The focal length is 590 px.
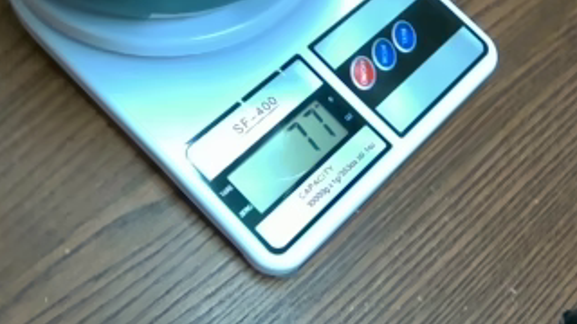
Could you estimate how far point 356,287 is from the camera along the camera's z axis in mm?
231

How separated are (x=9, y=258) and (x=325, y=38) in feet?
0.509

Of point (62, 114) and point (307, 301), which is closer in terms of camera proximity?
point (307, 301)

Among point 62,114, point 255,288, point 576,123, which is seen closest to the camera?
point 255,288

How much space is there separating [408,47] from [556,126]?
3.14 inches

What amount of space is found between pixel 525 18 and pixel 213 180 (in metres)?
0.186

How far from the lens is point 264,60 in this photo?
0.244 meters

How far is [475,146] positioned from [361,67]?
0.063 m

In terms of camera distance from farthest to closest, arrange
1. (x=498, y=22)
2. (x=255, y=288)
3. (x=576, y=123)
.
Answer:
(x=498, y=22) → (x=576, y=123) → (x=255, y=288)

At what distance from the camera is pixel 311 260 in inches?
9.19

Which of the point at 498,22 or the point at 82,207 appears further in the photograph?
the point at 498,22

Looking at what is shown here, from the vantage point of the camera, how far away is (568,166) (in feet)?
0.870

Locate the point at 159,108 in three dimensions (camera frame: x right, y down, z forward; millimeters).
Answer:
(-51, -21, 230)

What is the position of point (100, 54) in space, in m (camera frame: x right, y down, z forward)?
(-0.078, -0.044, 0.239)

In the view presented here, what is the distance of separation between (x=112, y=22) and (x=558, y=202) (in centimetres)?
20.1

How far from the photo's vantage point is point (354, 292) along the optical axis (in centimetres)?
23.0

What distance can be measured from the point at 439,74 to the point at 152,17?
12.5cm

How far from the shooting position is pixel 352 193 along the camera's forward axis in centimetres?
23.1

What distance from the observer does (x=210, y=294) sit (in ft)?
0.732

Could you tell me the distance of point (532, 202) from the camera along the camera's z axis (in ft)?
0.837

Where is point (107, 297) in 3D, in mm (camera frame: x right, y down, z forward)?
(-68, 51, 219)

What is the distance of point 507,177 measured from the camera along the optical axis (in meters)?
0.259

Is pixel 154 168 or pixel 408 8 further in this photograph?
pixel 408 8
